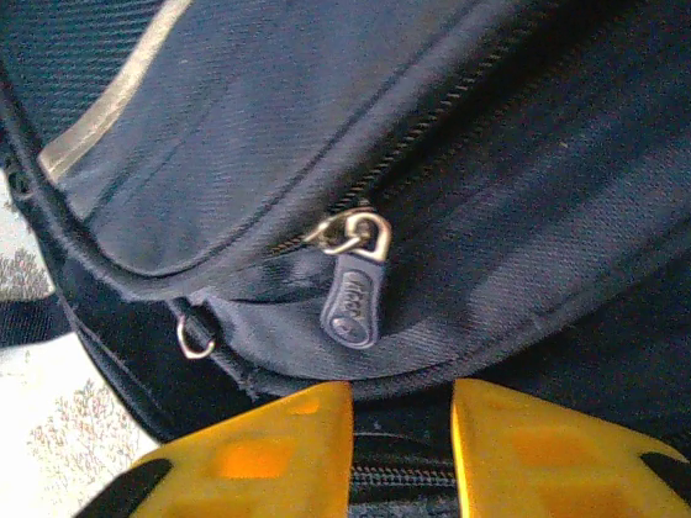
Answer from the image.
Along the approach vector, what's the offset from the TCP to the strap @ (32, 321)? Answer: In the pointing direction, the distance still to close between the jaws and the strap @ (32, 321) is 105 millimeters.
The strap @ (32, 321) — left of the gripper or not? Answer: yep
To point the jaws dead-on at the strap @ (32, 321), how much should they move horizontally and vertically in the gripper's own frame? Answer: The sideways and vertical offset from the gripper's axis to the strap @ (32, 321) is 163 millimeters to the left and 58 millimeters down.
